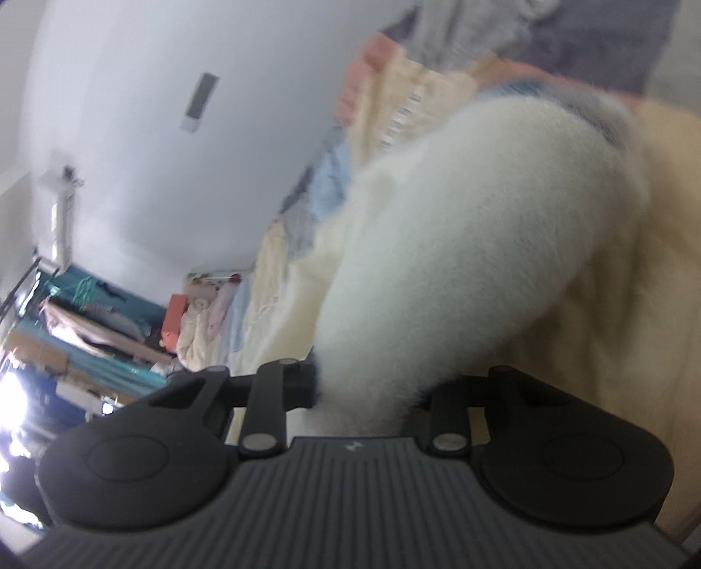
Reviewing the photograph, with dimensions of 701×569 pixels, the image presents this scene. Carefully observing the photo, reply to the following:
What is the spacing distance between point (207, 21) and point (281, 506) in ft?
5.637

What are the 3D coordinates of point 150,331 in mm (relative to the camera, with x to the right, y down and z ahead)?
(-1321, 399, 1758)

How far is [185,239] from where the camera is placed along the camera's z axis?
177.8 centimetres

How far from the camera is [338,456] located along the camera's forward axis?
0.053 metres

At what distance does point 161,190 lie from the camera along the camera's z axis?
1.561 meters

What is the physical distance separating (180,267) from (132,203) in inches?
21.13

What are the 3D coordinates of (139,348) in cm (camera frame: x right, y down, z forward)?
(-117.6, 42.5, 144.2)

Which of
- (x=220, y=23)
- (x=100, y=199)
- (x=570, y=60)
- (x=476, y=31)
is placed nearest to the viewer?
(x=570, y=60)

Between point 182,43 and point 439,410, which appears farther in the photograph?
point 182,43

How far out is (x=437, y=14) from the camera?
38.5cm

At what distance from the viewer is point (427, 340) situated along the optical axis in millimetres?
85

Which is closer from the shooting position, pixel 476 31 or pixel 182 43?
pixel 476 31

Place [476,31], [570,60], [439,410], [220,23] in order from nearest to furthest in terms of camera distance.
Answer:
[439,410] < [570,60] < [476,31] < [220,23]

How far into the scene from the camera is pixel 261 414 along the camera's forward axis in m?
0.067

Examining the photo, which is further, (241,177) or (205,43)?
(241,177)

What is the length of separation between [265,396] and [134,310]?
7.100 feet

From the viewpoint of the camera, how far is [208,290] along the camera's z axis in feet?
6.316

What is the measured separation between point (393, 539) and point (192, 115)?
174.9 centimetres

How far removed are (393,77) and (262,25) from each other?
1.135 meters

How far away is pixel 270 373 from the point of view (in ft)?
0.297

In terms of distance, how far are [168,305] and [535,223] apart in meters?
2.433

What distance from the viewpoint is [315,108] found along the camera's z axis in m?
1.427

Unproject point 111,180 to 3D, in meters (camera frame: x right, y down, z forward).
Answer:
(-1.427, -0.522, 1.454)
